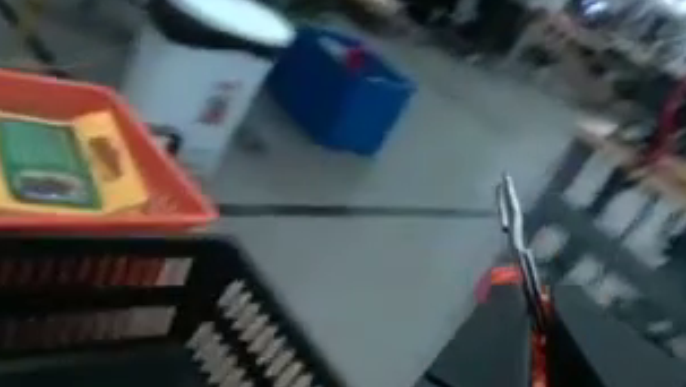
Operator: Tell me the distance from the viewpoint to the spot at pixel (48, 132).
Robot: Approx. 0.35 m
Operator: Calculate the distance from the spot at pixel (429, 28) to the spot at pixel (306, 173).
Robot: Approx. 2.22 m
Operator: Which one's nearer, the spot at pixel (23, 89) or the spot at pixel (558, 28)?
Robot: The spot at pixel (23, 89)
